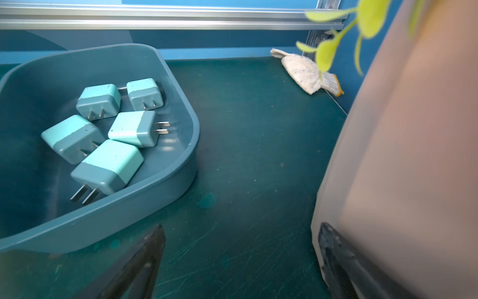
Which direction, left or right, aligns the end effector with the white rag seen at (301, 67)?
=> Hmm, right.
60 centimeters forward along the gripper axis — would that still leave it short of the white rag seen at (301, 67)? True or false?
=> false
